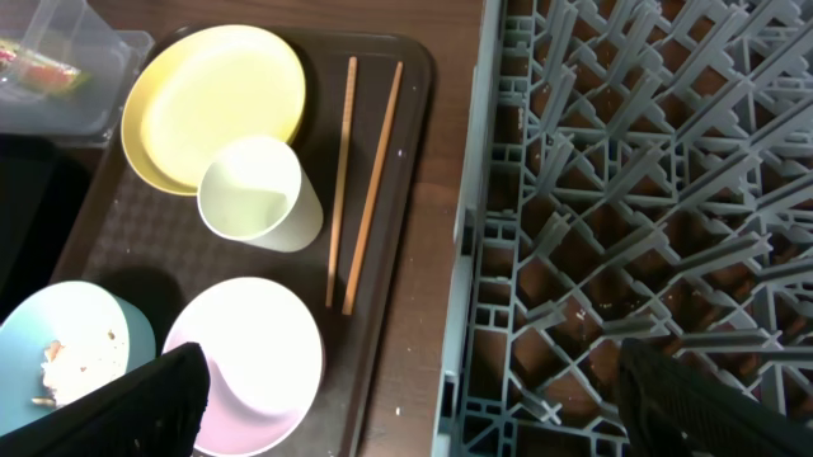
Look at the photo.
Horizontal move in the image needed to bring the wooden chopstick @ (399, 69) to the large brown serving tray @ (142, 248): left.
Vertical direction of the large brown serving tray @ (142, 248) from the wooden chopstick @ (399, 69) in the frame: down
